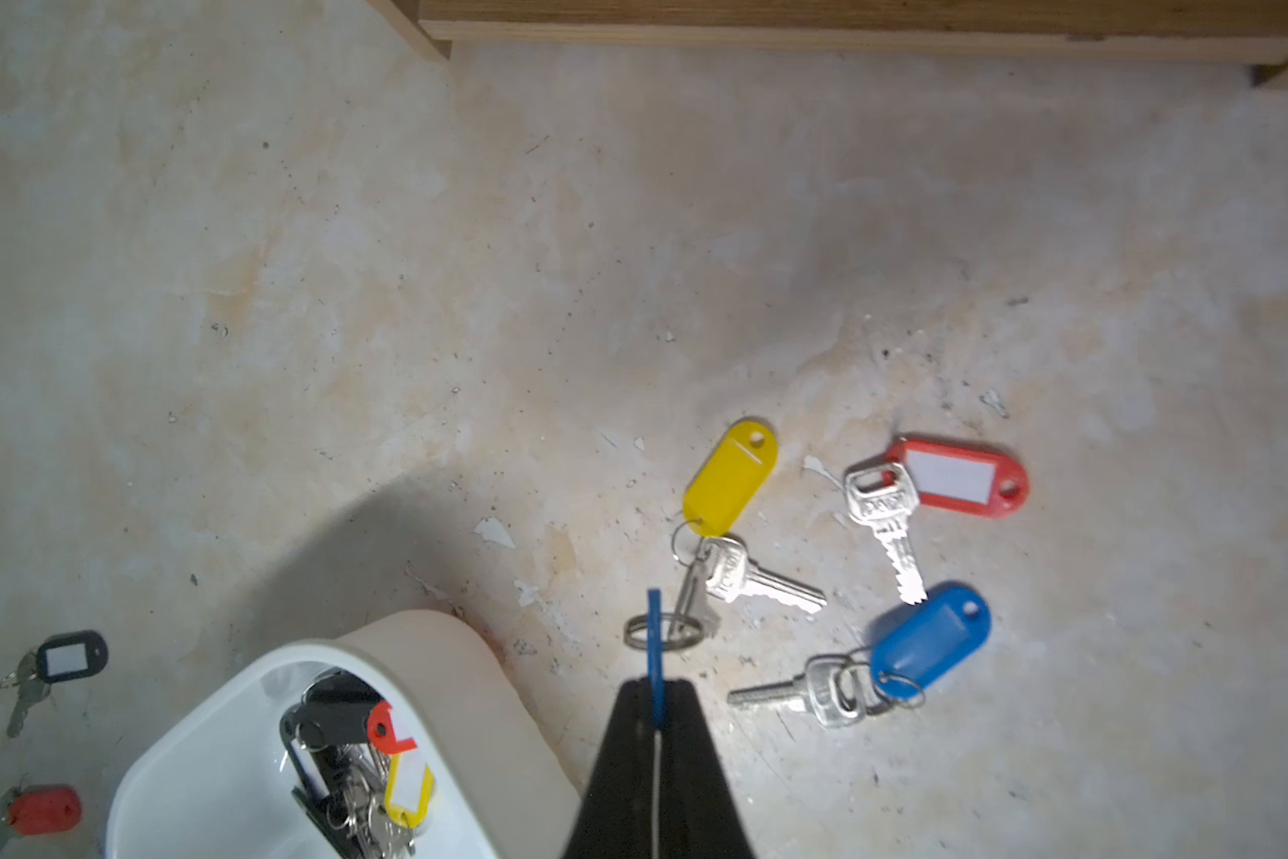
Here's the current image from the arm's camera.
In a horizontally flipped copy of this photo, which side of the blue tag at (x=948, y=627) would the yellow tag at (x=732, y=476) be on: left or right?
Right.
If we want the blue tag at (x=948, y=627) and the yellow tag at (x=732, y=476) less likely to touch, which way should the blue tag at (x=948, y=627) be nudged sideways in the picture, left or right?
Right.
